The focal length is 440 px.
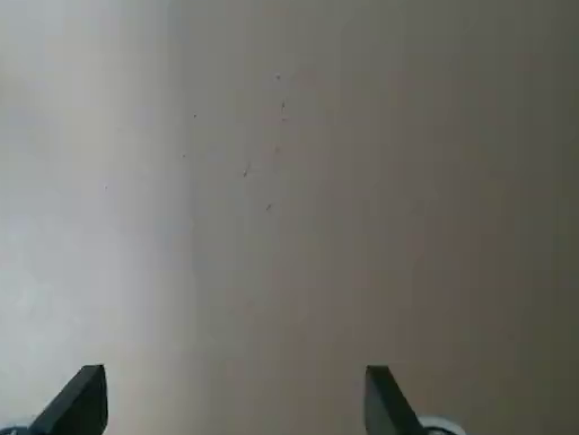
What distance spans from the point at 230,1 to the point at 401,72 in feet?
0.79

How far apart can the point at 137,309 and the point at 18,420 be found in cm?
24.9

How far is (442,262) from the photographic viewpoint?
60.2 centimetres

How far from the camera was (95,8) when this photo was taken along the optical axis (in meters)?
0.56

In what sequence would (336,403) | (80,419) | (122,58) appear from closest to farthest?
(80,419), (122,58), (336,403)

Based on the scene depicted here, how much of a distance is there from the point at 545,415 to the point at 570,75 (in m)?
0.46

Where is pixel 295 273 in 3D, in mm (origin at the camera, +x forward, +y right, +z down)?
(600, 7, 77)

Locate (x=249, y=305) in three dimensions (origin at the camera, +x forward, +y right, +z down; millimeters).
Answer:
(603, -55, 122)

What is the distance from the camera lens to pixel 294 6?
563 millimetres

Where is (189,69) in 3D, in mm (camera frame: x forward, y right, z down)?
(568, -133, -195)

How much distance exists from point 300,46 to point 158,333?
43.5 centimetres

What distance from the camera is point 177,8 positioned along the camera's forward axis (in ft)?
1.84

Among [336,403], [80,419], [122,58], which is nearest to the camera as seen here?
[80,419]

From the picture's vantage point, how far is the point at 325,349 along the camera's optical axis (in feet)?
2.00

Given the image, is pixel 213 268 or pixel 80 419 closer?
pixel 80 419

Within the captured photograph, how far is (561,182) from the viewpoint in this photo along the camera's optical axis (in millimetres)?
595

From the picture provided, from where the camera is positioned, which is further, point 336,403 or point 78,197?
point 336,403

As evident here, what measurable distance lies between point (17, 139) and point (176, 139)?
0.722 ft

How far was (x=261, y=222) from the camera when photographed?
59.1cm

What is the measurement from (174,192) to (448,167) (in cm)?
36.7

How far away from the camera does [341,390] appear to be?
617 mm

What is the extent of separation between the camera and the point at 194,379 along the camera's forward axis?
612 millimetres
